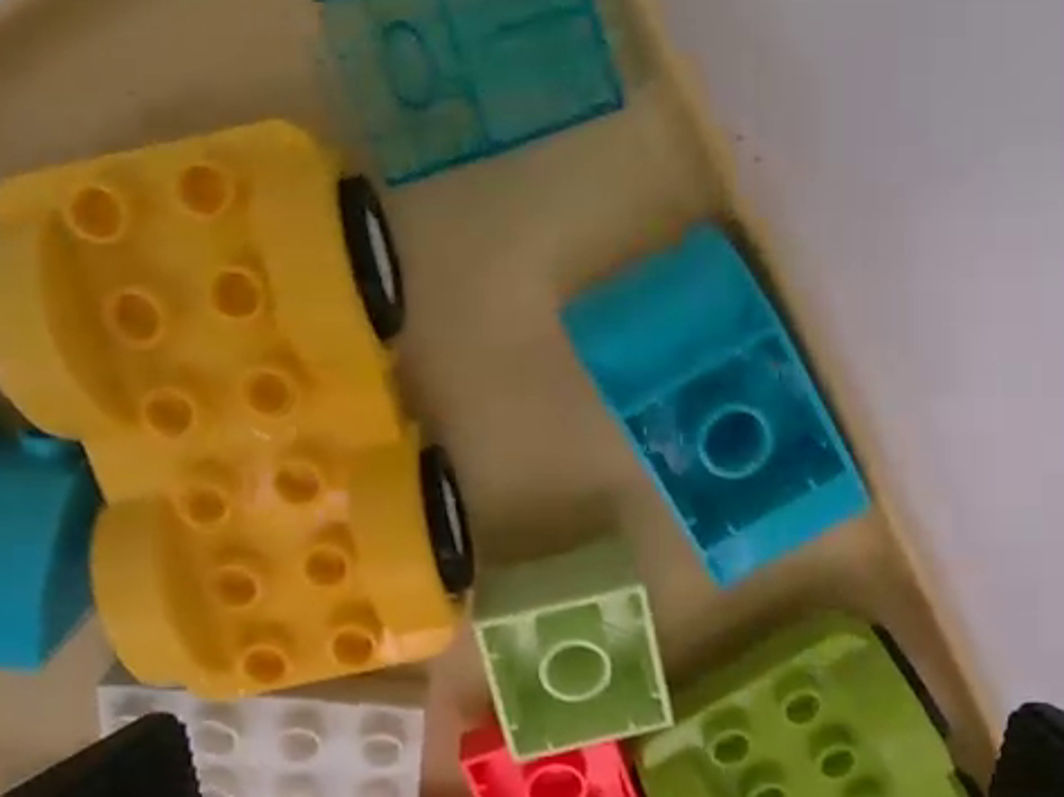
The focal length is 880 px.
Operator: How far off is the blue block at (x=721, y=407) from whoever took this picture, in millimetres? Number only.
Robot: 153
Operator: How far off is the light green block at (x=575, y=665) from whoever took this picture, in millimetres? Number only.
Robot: 169
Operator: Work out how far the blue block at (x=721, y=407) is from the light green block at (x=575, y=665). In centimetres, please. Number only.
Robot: 5.7
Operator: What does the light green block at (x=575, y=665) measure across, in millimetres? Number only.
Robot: 32
